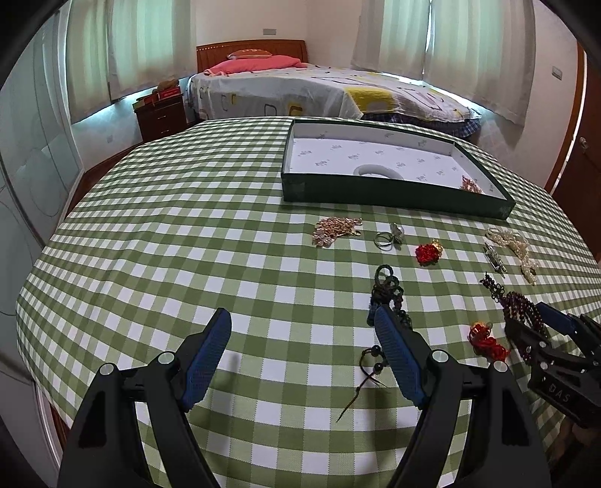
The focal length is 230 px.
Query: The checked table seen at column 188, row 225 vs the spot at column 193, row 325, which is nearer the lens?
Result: the spot at column 193, row 325
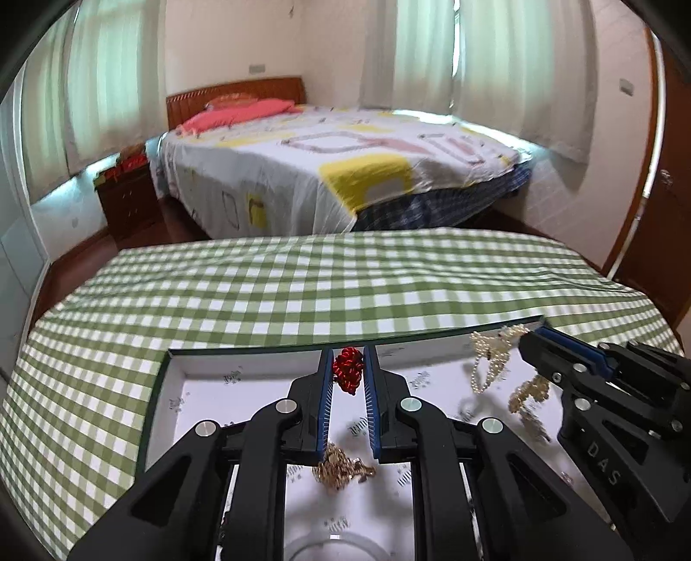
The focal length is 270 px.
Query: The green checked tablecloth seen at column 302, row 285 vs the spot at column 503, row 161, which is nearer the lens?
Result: the green checked tablecloth seen at column 302, row 285
